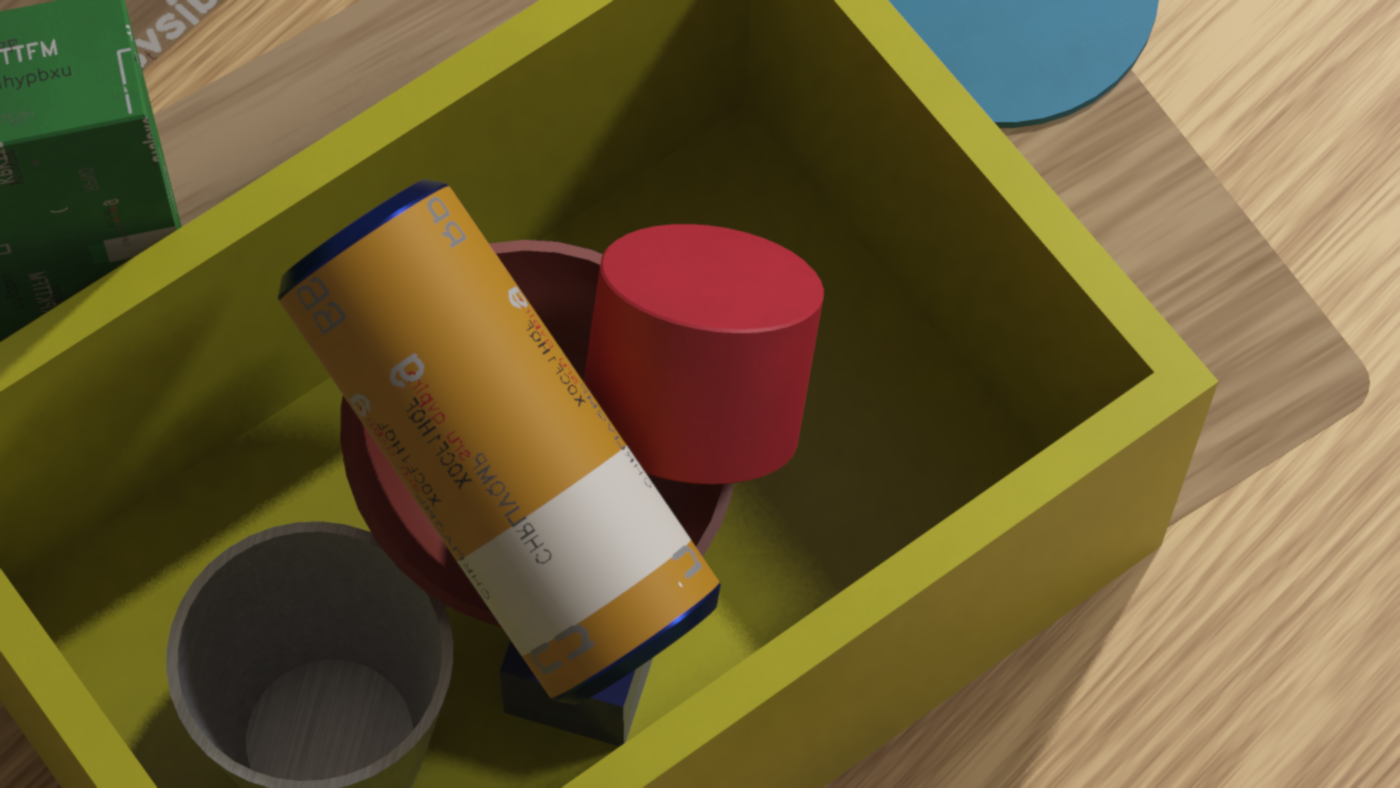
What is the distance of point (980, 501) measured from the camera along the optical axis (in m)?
0.98

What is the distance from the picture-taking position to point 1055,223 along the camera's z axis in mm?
1018

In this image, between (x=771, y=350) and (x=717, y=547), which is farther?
(x=717, y=547)

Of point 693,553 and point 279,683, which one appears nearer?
point 693,553

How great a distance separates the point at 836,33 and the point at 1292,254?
0.587ft

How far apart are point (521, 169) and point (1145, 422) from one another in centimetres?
20.9

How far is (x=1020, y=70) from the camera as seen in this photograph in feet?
3.83

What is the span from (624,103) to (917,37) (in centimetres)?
10.4

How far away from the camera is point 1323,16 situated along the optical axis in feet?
3.88

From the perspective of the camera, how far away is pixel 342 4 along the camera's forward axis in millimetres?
1179

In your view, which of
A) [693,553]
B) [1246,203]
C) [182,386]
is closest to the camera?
[693,553]

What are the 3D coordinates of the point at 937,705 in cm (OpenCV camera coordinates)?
(6.8, 9.0, 108.8)

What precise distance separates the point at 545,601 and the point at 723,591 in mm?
150

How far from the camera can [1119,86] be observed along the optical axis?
3.842 feet

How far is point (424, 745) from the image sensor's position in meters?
1.02

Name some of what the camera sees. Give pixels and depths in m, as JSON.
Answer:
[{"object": "can", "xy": [499, 441], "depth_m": 0.952}]

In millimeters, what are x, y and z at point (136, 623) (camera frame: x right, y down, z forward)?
(-163, 66, 1092)

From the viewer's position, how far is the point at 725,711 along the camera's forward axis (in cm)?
96.1
